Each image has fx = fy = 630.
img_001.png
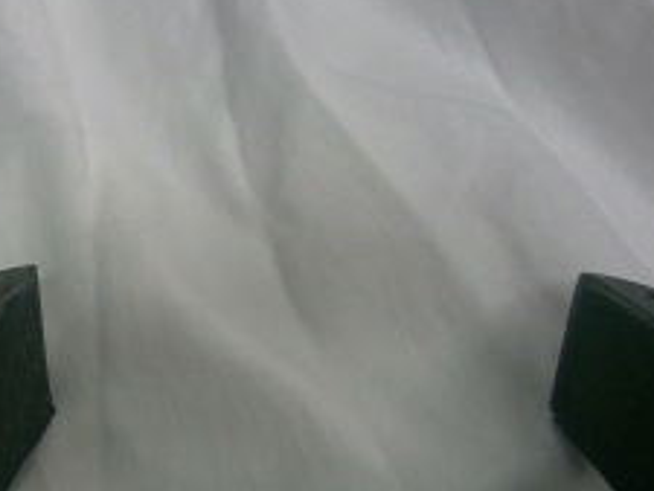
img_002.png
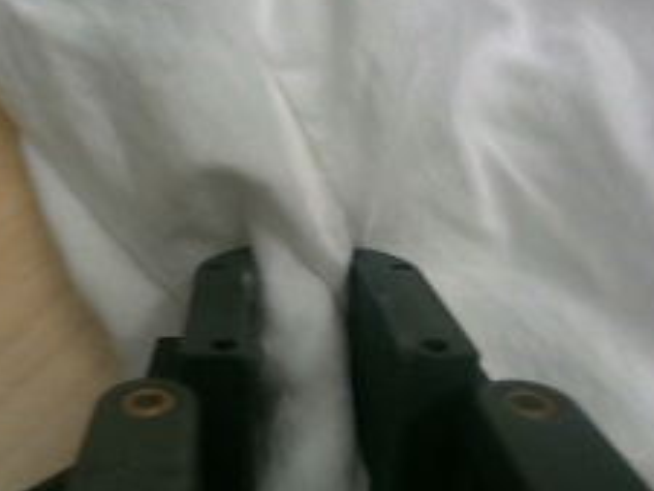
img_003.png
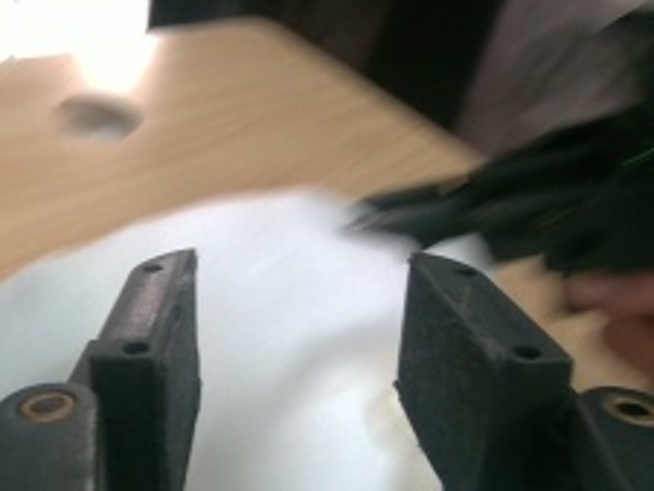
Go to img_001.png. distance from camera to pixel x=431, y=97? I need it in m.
0.165
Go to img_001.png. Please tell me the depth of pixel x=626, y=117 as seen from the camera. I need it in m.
0.172
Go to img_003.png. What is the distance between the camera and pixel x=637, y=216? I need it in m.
0.200
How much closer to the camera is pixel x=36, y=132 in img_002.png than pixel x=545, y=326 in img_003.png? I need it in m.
0.255
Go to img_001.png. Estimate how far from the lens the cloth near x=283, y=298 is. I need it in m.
0.136
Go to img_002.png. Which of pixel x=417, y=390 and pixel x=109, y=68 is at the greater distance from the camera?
pixel x=109, y=68
